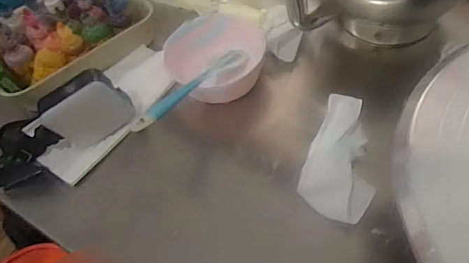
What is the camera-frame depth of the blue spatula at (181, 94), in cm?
44.6
